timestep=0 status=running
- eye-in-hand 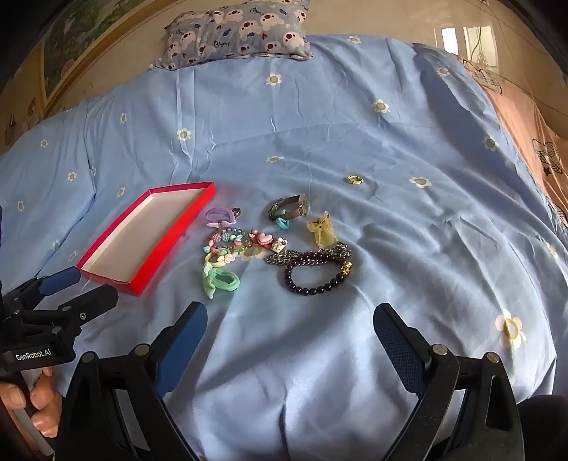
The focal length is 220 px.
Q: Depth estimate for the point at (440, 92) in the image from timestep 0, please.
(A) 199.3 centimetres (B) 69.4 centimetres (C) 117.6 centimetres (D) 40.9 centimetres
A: D
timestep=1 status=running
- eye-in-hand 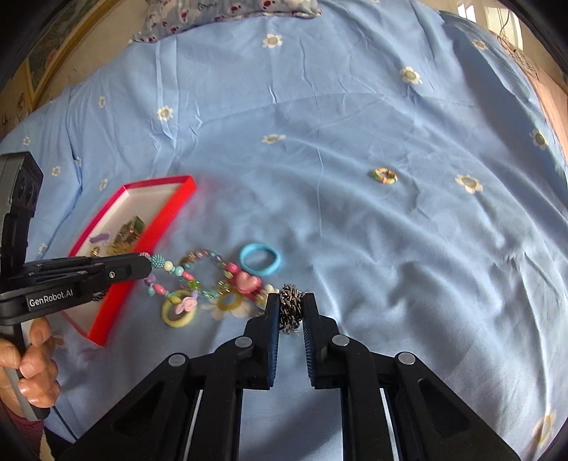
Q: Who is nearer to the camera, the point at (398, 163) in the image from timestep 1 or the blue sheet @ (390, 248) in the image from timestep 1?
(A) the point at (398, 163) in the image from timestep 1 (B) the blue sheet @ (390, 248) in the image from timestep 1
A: B
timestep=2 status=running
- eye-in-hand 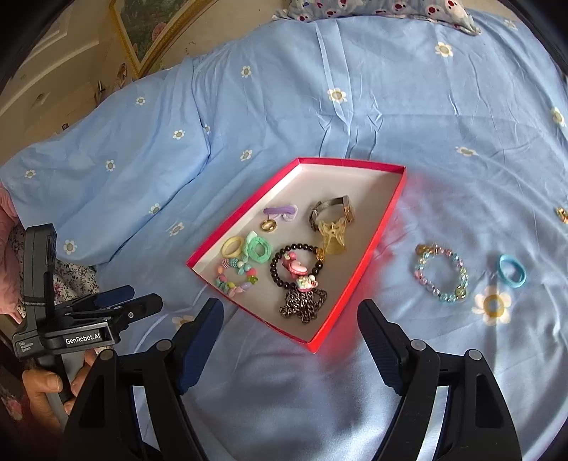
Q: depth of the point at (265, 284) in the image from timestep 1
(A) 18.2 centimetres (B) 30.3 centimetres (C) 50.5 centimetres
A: A
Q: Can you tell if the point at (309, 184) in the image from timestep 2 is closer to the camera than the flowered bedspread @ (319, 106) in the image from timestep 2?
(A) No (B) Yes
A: B
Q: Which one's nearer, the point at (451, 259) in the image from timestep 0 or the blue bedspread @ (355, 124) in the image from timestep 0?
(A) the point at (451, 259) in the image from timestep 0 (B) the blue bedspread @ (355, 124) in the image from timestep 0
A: A
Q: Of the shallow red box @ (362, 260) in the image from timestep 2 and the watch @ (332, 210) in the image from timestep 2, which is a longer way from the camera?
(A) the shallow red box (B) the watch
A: B
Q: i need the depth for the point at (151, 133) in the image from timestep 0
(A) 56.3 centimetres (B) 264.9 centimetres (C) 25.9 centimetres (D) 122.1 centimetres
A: A
